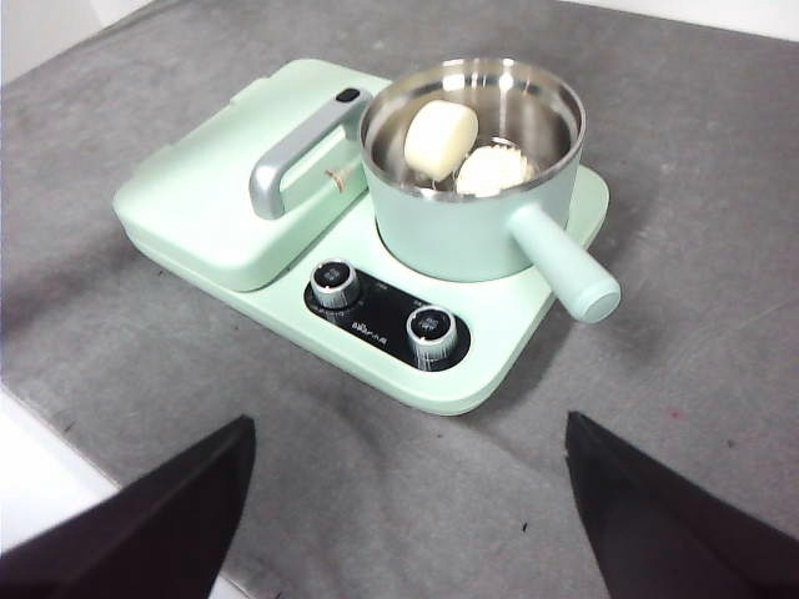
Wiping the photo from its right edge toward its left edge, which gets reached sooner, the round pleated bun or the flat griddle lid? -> the round pleated bun
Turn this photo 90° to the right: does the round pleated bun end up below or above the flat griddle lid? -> below
